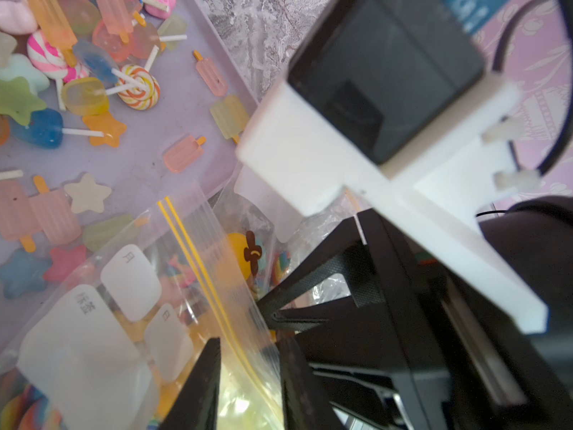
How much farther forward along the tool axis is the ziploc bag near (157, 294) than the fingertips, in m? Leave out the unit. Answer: 0.015
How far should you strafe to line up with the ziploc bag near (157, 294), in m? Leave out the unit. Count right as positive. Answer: -0.040
